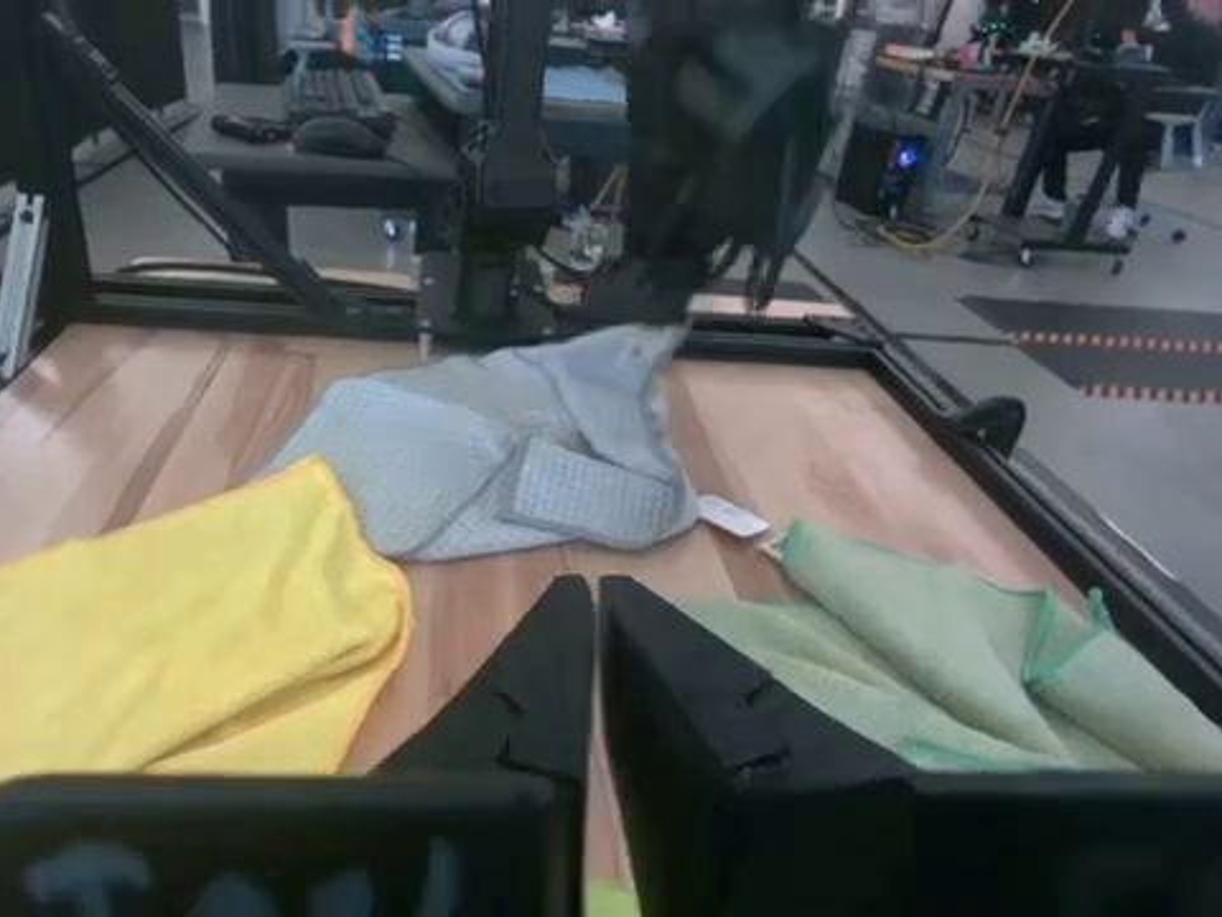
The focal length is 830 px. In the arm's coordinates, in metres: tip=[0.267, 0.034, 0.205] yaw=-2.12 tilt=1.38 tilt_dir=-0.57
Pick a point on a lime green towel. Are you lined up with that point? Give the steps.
Lime green towel: at (986, 678)
Where the gripper would land, going straight down: below the image
Gap right in the image ≈ 0.249 m
Gap up in the image ≈ 0.206 m
Image right, in the arm's axes = (cos(yaw), sin(yaw)) = (cos(-2.12), sin(-2.12)) = (-0.522, -0.853)
Image up, in the arm's axes = (-sin(yaw), cos(yaw)) = (0.853, -0.522)
Move = gap right × image right + gap up × image up = 0.249 × (-0.522, -0.853) + 0.206 × (0.853, -0.522) = (0.046, -0.320) m
New position = tip + move = (0.267, 0.034) + (0.046, -0.320) = (0.313, -0.286) m
Length of the move = √(0.046² + (-0.320)²) = 0.323 m
Lined up (within 0.02 m)? 0.323 ≥ 0.02, so no
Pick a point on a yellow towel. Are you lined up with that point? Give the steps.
Yellow towel: at (184, 645)
Where the gripper would land, going straight down: below the image
Gap right in the image ≈ -0.144 m
Gap up in the image ≈ 0.212 m
Image right, in the arm's axes = (cos(yaw), sin(yaw)) = (cos(-2.12), sin(-2.12)) = (-0.522, -0.853)
Image up, in the arm's axes = (-sin(yaw), cos(yaw)) = (0.853, -0.522)
Move = gap right × image right + gap up × image up = -0.144 × (-0.522, -0.853) + 0.212 × (0.853, -0.522) = (0.256, 0.012) m
New position = tip + move = (0.267, 0.034) + (0.256, 0.012) = (0.523, 0.046) m
Length of the move = √(0.256² + 0.012²) = 0.256 m
Lined up (within 0.02 m)? 0.256 ≥ 0.02, so no
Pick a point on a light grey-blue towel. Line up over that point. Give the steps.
Light grey-blue towel: at (495, 454)
Where the gripper would land, going straight down: below the image
Gap right in the image ≈ 0.003 m
Gap up in the image ≈ 0.392 m
Image right, in the arm's axes = (cos(yaw), sin(yaw)) = (cos(-2.12), sin(-2.12)) = (-0.522, -0.853)
Image up, in the arm's axes = (-sin(yaw), cos(yaw)) = (0.853, -0.522)
Move = gap right × image right + gap up × image up = 0.003 × (-0.522, -0.853) + 0.392 × (0.853, -0.522) = (0.333, -0.207) m
New position = tip + move = (0.267, 0.034) + (0.333, -0.207) = (0.600, -0.173) m
Length of the move = √(0.333² + (-0.207)²) = 0.392 m
Lined up already (within 0.02 m)? 0.392 ≥ 0.02, so no
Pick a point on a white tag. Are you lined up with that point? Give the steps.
White tag: at (726, 518)
Where the gripper would land, going straight down: below the image
Gap right in the image ≈ 0.156 m
Gap up in the image ≈ 0.357 m
Image right, in the arm's axes = (cos(yaw), sin(yaw)) = (cos(-2.12), sin(-2.12)) = (-0.522, -0.853)
Image up, in the arm's axes = (-sin(yaw), cos(yaw)) = (0.853, -0.522)
Move = gap right × image right + gap up × image up = 0.156 × (-0.522, -0.853) + 0.357 × (0.853, -0.522) = (0.223, -0.319) m
New position = tip + move = (0.267, 0.034) + (0.223, -0.319) = (0.490, -0.285) m
Length of the move = √(0.223² + (-0.319)²) = 0.389 m
Lined up (within 0.02 m)? 0.389 ≥ 0.02, so no
